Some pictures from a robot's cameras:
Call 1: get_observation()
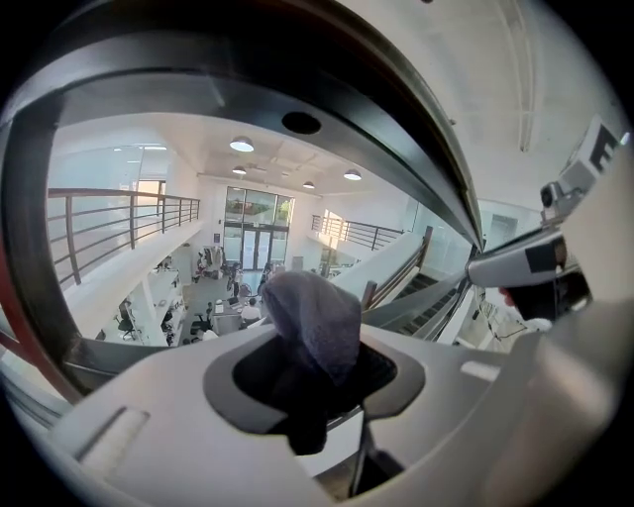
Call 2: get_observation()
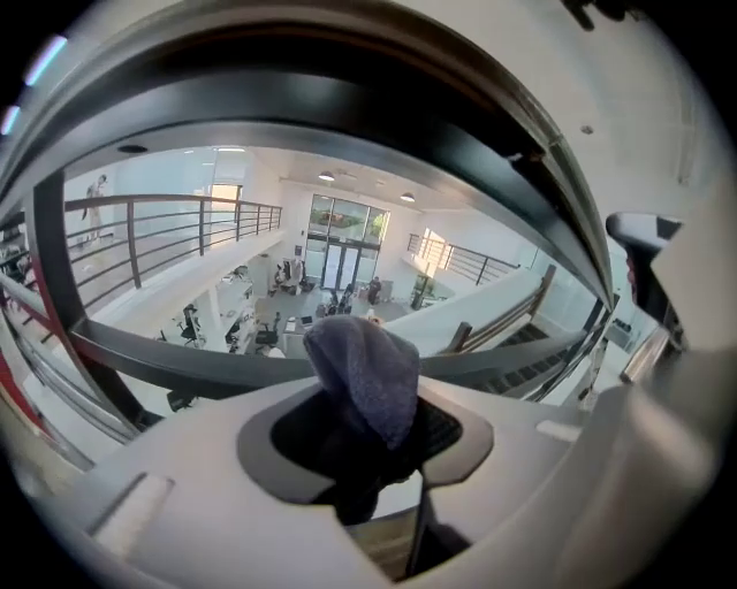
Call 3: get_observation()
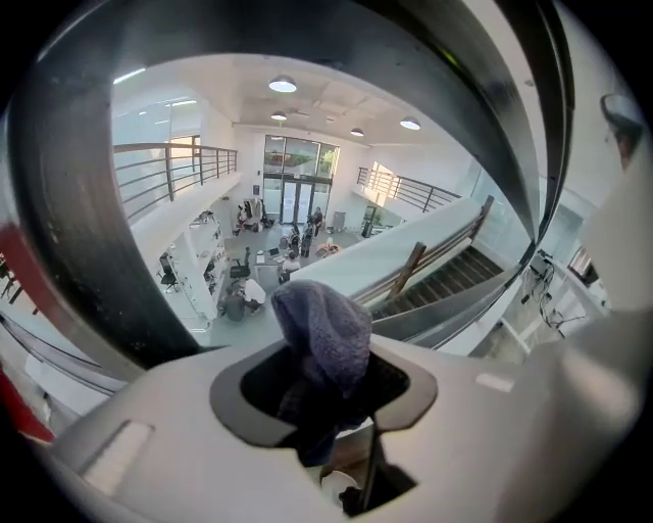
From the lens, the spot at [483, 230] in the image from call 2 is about 3.76 m away.
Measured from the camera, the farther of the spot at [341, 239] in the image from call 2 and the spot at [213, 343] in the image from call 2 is the spot at [341, 239] in the image from call 2.
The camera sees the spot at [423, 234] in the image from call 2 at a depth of 6.29 m.
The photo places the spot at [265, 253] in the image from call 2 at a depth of 5.60 m.
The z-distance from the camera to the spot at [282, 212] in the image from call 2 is 5.38 m.
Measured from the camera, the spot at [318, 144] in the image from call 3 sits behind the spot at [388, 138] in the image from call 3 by 1.11 m.
